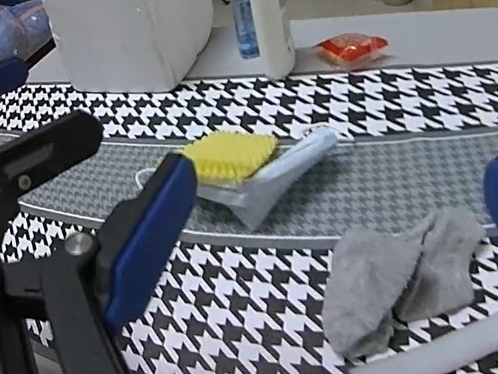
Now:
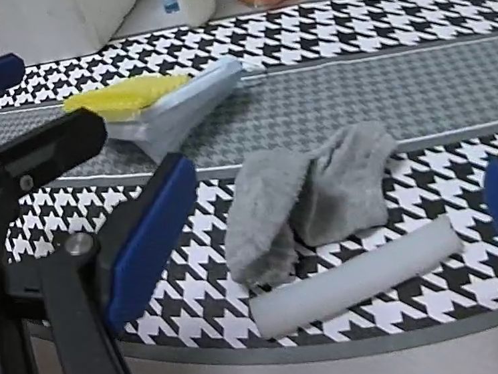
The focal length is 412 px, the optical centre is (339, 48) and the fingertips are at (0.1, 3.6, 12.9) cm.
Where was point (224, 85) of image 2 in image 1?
[318, 156]
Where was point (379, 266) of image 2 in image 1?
[465, 343]
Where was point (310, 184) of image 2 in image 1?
[417, 273]
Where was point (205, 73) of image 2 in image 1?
[303, 142]
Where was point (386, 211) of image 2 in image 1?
[472, 293]
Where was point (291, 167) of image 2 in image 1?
[400, 257]
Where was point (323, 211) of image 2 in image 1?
[419, 292]
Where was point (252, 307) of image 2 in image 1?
out of view
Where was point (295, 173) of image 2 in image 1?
[405, 263]
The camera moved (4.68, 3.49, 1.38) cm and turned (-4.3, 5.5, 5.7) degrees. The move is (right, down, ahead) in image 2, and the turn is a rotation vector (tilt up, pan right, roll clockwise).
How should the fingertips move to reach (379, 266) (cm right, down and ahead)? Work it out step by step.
In image 1: (465, 343)
Lens distortion: too large to triangulate
Estimated depth ≈ 17.2 cm
Right of the camera ≈ 1.9 cm
Down from the camera ≈ 10.2 cm
Offset = (right, down, depth) - fingertips = (1.9, 10.2, 17.2) - (0.1, 3.6, 12.9) = (1.8, 6.6, 4.3) cm
If I closed now, would that point be between the fingertips? no
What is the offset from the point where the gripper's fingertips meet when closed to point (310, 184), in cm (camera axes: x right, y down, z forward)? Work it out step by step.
In image 1: (417, 273)
Lens distortion: too large to triangulate
Estimated depth ≈ 19.6 cm
Right of the camera ≈ -1.4 cm
Down from the camera ≈ 6.7 cm
Offset = (right, down, depth) - fingertips = (-1.4, 6.7, 19.6) - (0.1, 3.6, 12.9) = (-1.5, 3.1, 6.7) cm
If I closed now, would that point be between the fingertips? no
